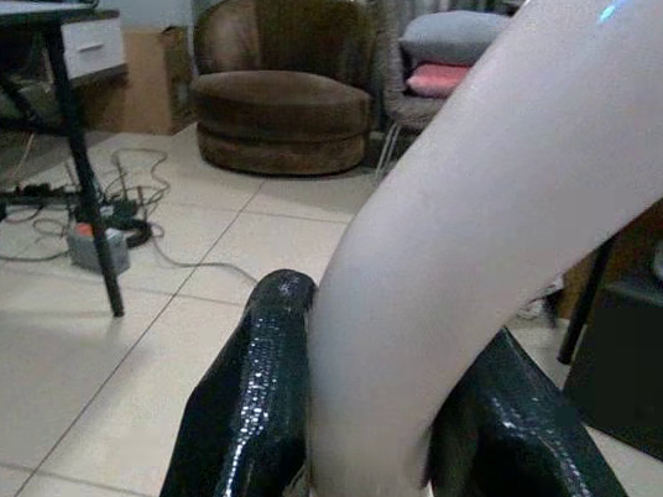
distance camera to the point at column 396, row 260: 6.1 centimetres.
farther object (the point at column 563, row 354 | the point at column 25, row 491): The point at column 563, row 354.
deeper of the point at column 366, row 455 and the point at column 82, row 166: The point at column 82, row 166.
camera-to-point at column 136, row 365 distance: 96.9 centimetres.
the point at column 428, row 132 z-depth: 6.3 centimetres.
